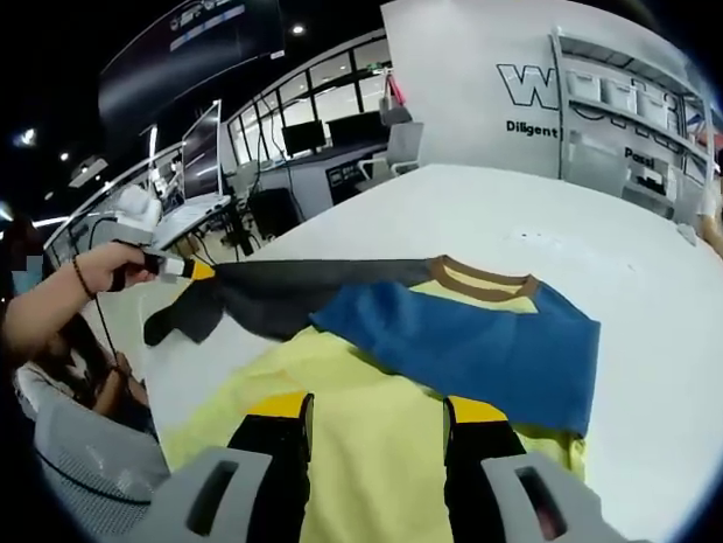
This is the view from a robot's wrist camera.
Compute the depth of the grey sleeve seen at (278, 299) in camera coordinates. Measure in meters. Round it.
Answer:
0.33
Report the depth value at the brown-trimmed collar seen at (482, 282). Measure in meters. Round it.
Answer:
0.28
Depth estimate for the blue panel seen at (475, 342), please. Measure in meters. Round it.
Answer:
0.21
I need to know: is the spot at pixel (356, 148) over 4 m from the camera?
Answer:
No
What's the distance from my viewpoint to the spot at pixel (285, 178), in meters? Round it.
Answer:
2.27
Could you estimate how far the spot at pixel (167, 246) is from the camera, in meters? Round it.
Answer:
0.39
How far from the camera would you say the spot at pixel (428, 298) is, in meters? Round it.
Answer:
0.27
